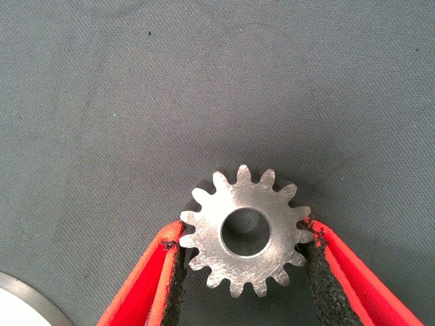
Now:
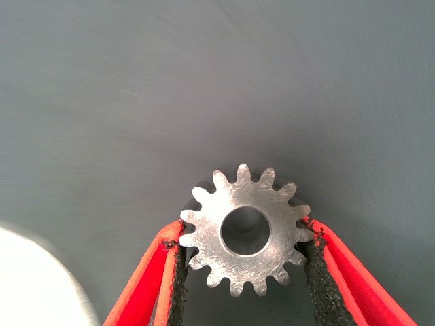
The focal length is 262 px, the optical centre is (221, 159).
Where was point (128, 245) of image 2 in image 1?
[121, 272]
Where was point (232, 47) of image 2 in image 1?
[221, 40]
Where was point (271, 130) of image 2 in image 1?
[273, 132]
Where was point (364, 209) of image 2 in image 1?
[386, 215]
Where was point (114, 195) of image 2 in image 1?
[101, 218]
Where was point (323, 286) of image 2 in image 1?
on the gripper
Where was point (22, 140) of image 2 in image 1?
out of view
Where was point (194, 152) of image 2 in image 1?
[187, 163]
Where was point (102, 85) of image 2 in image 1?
[78, 94]
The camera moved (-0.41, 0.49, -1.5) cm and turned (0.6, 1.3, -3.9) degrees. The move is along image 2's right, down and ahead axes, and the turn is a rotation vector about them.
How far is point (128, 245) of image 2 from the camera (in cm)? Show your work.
Match in image 1: (121, 272)
Lens distortion: small
Corrected for the turn = (121, 272) rotated by (-0.6, -1.3, 3.9) degrees = (106, 269)
Parallax in y = 269 - 245 = 24 px
Pixels from centre = 269 - 159 = 110 px
Depth = (focal length × move down - pixels from centre × move ahead) / parallax = (262 × 0.49 - 110 × (-1.5)) / 24 = (128.38 - (-165)) / 24 = 293.38 / 24 = 12.2 cm
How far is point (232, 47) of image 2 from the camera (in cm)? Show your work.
Match in image 1: (221, 40)
Lens distortion: small
Corrected for the turn = (221, 40) rotated by (-0.6, -1.3, 3.9) degrees = (223, 43)
Parallax in x = 223 - 232 = -9 px, too small to triangulate
Depth by eye ≈ 12.1 cm
